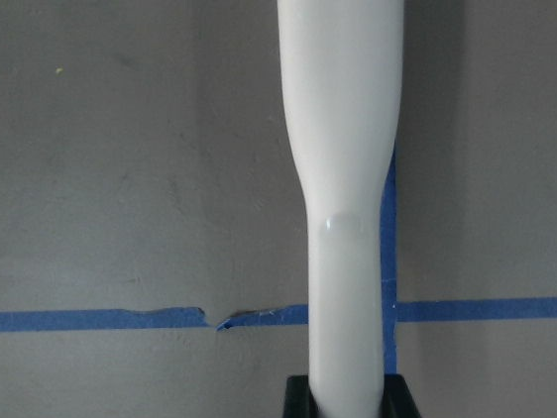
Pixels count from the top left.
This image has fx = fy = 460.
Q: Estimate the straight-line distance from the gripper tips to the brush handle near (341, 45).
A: roughly 118 mm
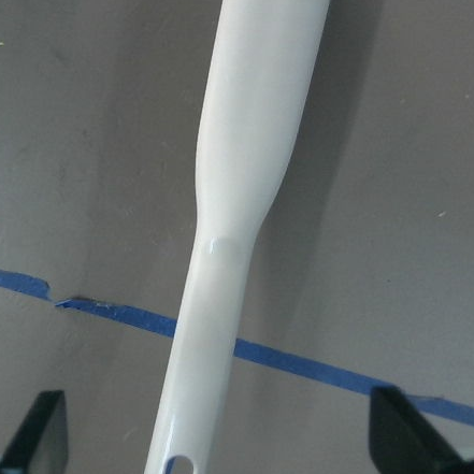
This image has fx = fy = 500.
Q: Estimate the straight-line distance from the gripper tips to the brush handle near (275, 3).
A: roughly 139 mm
